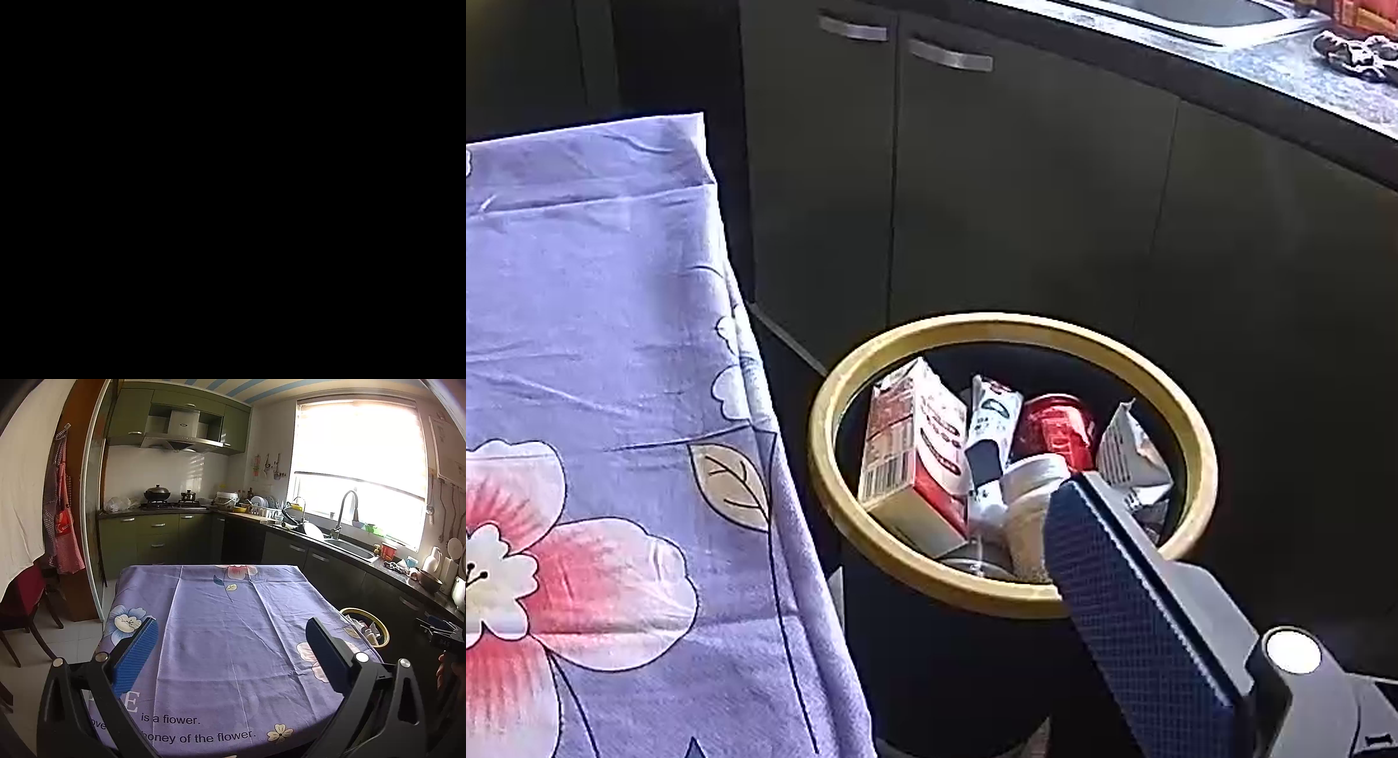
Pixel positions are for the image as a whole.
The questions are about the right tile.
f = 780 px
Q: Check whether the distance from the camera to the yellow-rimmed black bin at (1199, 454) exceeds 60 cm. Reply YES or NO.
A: NO
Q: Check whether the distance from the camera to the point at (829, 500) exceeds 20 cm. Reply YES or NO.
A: YES
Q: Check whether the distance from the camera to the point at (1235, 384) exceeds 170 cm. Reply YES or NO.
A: NO
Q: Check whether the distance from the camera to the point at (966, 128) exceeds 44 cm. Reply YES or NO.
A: YES
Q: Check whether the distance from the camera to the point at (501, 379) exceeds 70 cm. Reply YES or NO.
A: NO
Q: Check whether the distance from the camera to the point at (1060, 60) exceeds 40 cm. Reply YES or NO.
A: YES
